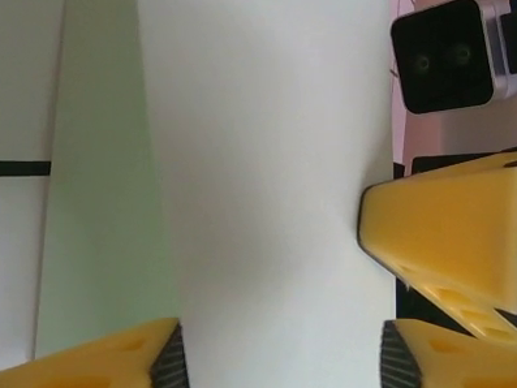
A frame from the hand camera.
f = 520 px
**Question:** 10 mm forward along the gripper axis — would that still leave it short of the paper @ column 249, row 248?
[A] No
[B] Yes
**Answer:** [B]

